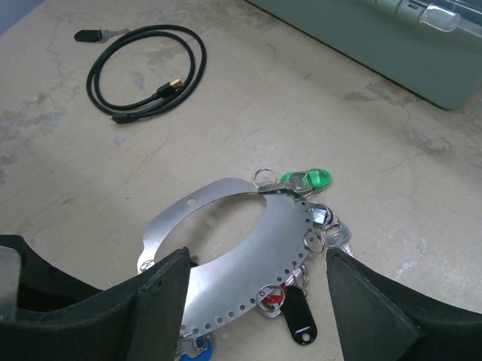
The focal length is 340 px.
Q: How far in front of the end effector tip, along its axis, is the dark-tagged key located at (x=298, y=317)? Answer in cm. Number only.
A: 3.2
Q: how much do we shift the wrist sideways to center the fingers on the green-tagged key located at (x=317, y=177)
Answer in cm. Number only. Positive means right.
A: +5.6
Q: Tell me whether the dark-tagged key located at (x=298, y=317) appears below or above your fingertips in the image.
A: Below
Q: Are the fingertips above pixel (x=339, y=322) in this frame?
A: Yes
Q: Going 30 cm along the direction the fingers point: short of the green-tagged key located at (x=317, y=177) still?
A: No
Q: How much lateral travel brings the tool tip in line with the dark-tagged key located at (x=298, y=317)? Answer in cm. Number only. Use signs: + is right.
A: +3.2
